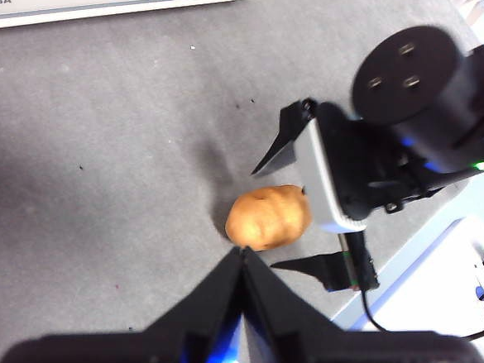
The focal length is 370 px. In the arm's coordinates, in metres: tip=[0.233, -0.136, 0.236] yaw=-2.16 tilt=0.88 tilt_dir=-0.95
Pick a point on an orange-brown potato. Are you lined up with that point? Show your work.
Orange-brown potato: at (268, 217)
Where the gripper would land if lowered straight down: (135, 330)
Gap right in the picture ≈ 0.100 m
Gap up in the picture ≈ 0.095 m
Picture right, in the arm's axes = (cos(yaw), sin(yaw)) = (cos(-2.16), sin(-2.16)) = (-0.556, -0.831)
Picture up, in the arm's axes = (-sin(yaw), cos(yaw)) = (0.831, -0.556)
Move = gap right * picture right + gap up * picture up = 0.100 * (-0.556, -0.831) + 0.095 * (0.831, -0.556) = (0.023, -0.136) m
Target = tip + move = (0.233, -0.136) + (0.023, -0.136) = (0.256, -0.272) m
Length of the move = sqrt(0.023^2 + (-0.136)^2) = 0.138 m
Lined up (within 0.02 m)? 0.138 >= 0.02, so no
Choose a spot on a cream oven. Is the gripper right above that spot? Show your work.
Cream oven: at (95, 2)
Where the gripper would land if lowered straight down: (135, 330)
Gap right in the picture ≈ -0.079 m
Gap up in the picture ≈ 0.287 m
Picture right, in the arm's axes = (cos(yaw), sin(yaw)) = (cos(-2.16), sin(-2.16)) = (-0.556, -0.831)
Picture up, in the arm's axes = (-sin(yaw), cos(yaw)) = (0.831, -0.556)
Move = gap right * picture right + gap up * picture up = -0.079 * (-0.556, -0.831) + 0.287 * (0.831, -0.556) = (0.282, -0.094) m
Target = tip + move = (0.233, -0.136) + (0.282, -0.094) = (0.515, -0.230) m
Length of the move = sqrt(0.282^2 + (-0.094)^2) = 0.297 m
Lined up (within 0.02 m)? 0.297 >= 0.02, so no
